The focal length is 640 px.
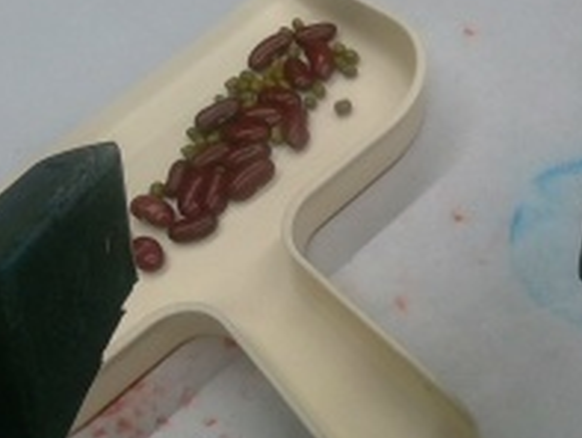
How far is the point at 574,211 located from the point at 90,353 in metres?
0.124

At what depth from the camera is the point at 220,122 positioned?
0.208 meters

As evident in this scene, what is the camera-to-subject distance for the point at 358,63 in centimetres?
21.2

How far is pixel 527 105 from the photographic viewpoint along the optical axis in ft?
0.606

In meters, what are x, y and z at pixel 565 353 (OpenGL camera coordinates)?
(0.063, -0.031, -0.143)

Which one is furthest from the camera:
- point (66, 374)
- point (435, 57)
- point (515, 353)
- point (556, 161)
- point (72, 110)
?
point (72, 110)

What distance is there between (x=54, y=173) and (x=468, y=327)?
0.331 feet

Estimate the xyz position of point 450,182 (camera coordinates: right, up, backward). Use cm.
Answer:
(4.5, 1.0, -17.8)

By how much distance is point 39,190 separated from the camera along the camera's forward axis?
9.3 cm

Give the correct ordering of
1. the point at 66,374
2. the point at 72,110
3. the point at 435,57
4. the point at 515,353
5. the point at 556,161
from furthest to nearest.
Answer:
the point at 72,110 > the point at 435,57 > the point at 556,161 > the point at 515,353 > the point at 66,374

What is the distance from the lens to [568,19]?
0.199 meters

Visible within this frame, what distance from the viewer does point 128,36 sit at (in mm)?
258

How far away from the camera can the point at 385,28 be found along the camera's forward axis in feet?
0.670

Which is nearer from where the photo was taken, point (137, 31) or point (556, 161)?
point (556, 161)

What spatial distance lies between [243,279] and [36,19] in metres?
0.177

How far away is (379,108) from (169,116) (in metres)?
0.074

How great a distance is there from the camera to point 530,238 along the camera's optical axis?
161 mm

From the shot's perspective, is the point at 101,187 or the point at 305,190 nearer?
the point at 101,187

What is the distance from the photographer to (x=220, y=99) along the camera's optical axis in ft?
0.715

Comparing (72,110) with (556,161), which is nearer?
(556,161)

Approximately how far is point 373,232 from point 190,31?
0.123 metres

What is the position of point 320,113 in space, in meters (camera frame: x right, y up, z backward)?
(0.010, 0.033, -0.204)

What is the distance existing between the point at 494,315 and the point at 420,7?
11.8cm
